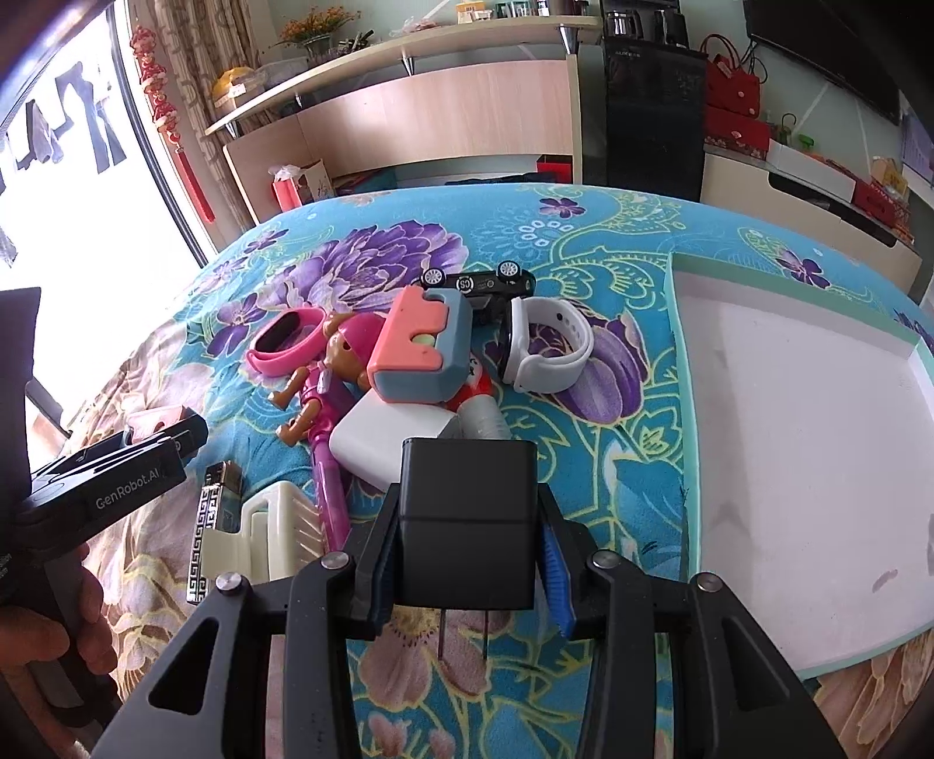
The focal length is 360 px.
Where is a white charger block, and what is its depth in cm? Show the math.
Position in the image: (368, 438)
Edges: (343, 466), (426, 405)
Span in pixels = √((426 − 343)² + (466 − 405)²) = 103 px
Physical span ≈ 4.4 cm
Depth = focal length × physical span / span in pixels = 360 × 4.4 / 103 = 15.4 cm
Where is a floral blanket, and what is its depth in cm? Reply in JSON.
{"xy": [595, 246], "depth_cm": 24.4}
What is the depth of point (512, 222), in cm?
28.1
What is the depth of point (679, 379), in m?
0.153
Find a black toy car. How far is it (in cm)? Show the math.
Position in the image: (488, 291)
Edges: (476, 271), (482, 324)
Span in pixels = √((482 − 476)² + (324 − 271)²) = 53 px
Physical span ≈ 3.1 cm
Depth = focal length × physical span / span in pixels = 360 × 3.1 / 53 = 21.1 cm
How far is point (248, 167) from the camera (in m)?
0.987
